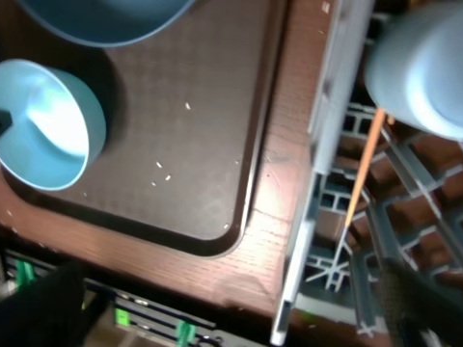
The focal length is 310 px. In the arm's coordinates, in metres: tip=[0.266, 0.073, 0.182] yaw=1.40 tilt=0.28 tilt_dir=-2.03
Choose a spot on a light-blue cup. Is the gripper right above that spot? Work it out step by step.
Light-blue cup: pixel (46, 148)
Going straight down, the gripper lands at: (283, 138)
Offset right in the picture ~ -0.248 m
Offset up in the picture ~ -0.026 m
Picture right, in the arm's axes = (cos(yaw), sin(yaw)) = (cos(1.40), sin(1.40)) = (0.170, 0.985)
Picture up, in the arm's axes = (-sin(yaw), cos(yaw)) = (-0.985, 0.170)
Move = offset right * picture right + offset up * picture up = -0.248 * (0.170, 0.985) + (-0.026) * (-0.985, 0.170) = (-0.017, -0.249) m
Target = tip + move = (0.266, 0.073) + (-0.017, -0.249) = (0.249, -0.176) m
Length of the move = sqrt((-0.017)**2 + (-0.249)**2) = 0.250 m
Lined up (within 0.02 m)? 0.250 >= 0.02, so no
